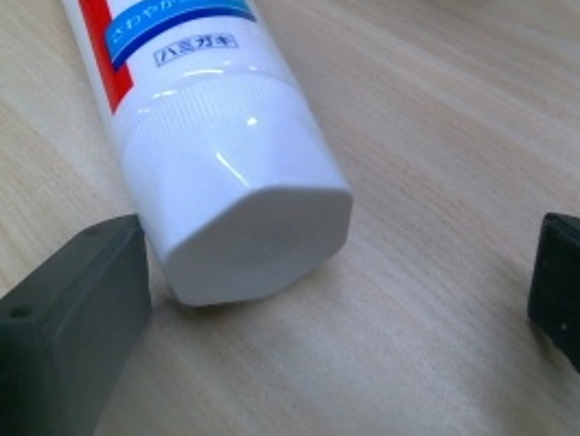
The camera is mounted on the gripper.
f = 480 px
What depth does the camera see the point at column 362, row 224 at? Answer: 11.4 centimeters.
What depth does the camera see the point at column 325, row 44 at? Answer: 14.2 centimeters.
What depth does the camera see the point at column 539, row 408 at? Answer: 9.4 centimeters.
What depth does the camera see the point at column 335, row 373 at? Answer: 9.9 centimeters.
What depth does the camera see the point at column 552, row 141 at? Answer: 12.3 centimeters.
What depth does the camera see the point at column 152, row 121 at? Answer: 8.3 centimeters.
